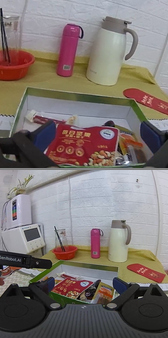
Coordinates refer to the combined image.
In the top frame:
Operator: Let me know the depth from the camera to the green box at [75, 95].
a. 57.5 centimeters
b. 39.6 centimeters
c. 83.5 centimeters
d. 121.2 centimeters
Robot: b
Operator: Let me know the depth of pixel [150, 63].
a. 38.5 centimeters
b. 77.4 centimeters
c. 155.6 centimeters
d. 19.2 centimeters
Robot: b
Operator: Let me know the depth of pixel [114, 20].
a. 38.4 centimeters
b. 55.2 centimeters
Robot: b
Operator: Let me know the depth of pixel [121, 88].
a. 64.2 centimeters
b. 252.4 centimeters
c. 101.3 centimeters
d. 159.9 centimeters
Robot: a
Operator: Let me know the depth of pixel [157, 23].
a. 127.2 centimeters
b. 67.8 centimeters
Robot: b
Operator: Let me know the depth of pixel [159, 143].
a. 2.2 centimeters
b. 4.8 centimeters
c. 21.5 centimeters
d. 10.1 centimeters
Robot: d
